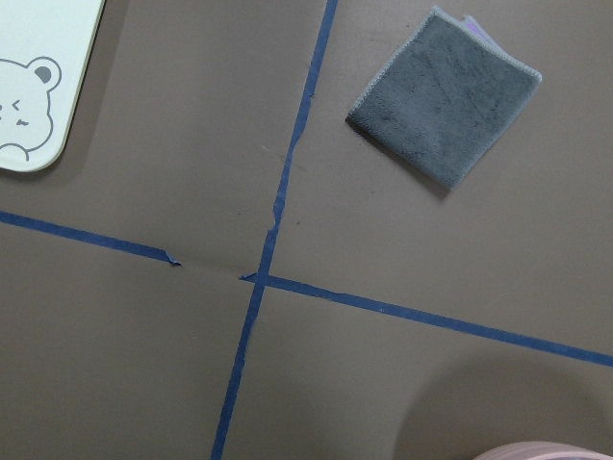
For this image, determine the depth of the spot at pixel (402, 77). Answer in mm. The camera is separated from the spot at pixel (402, 77) by 411 millimeters.
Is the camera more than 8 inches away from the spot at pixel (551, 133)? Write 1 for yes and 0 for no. 1
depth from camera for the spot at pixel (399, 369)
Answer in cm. Seen from the camera, the spot at pixel (399, 369) lies at a depth of 40.1 centimeters.
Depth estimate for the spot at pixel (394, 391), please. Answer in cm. The spot at pixel (394, 391) appears at a camera distance of 39.9 centimeters.
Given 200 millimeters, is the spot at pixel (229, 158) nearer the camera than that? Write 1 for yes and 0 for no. 0
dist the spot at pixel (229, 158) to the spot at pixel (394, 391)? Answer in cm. The segment joining the spot at pixel (229, 158) and the spot at pixel (394, 391) has a length of 25.9 centimeters.
